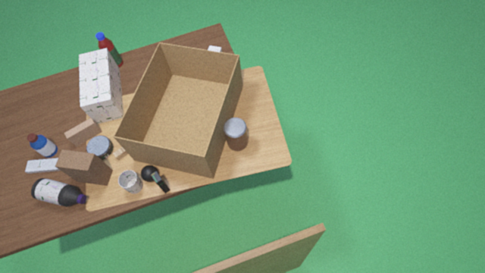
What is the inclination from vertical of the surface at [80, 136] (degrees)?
1

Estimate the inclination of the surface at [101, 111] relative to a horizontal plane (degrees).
90

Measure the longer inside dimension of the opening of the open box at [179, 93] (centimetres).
37.6

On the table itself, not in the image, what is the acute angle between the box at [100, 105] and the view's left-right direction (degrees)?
76

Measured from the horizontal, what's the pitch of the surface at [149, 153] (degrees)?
90

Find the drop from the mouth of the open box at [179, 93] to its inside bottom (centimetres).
17.6

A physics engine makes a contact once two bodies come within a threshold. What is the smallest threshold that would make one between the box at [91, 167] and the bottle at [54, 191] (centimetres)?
2.2

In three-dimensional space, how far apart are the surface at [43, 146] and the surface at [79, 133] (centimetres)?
12.1

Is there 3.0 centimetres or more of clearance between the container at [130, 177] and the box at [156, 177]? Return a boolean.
True

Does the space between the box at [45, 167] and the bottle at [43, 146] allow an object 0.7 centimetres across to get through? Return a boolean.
True

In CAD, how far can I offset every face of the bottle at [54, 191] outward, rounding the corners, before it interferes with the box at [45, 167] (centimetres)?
4.3

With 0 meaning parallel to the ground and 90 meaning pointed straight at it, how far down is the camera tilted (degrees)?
62

